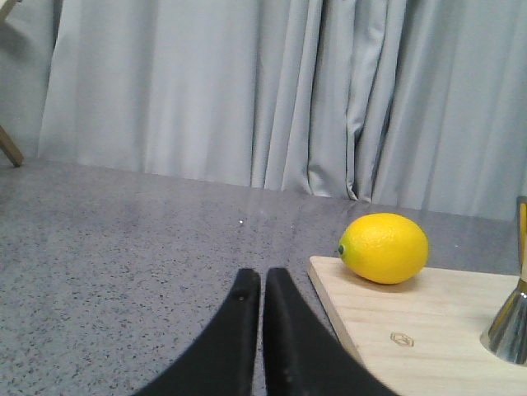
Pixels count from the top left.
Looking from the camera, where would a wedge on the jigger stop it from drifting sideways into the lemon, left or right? Left
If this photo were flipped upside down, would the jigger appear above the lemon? Yes
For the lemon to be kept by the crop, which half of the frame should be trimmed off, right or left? Left
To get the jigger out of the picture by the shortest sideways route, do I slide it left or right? Right
